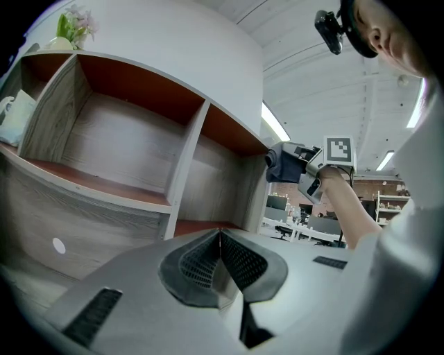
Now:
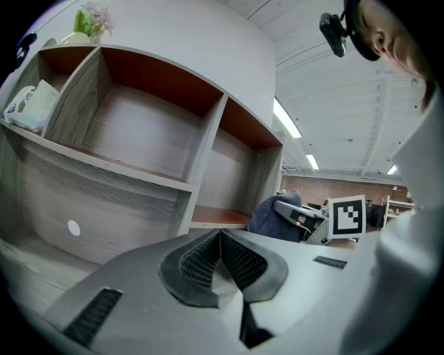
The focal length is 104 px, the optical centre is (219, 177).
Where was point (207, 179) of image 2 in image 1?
[193, 191]
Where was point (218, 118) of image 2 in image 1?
[199, 127]
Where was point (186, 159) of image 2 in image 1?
[168, 171]
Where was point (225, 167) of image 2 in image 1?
[210, 176]
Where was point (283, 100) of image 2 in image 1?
[271, 105]
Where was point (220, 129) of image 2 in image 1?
[203, 137]
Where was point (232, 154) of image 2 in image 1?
[216, 162]
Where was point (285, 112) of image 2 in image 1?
[273, 117]
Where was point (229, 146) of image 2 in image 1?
[215, 155]
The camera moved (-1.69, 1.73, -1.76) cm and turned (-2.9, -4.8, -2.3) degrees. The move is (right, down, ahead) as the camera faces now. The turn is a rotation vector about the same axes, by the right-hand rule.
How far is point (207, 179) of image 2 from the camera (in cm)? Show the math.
Match in image 1: (193, 191)
Lens distortion: small
With the camera's turn undone = (193, 191) rotated by (2.9, 4.8, 2.3) degrees = (202, 185)
Disparity in y = 185 − 179 = 6 px, too small to triangulate
Depth ≈ 33.0 cm
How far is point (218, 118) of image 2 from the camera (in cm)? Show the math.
Match in image 1: (199, 127)
Lens distortion: too large to triangulate
Depth ≈ 18.6 cm
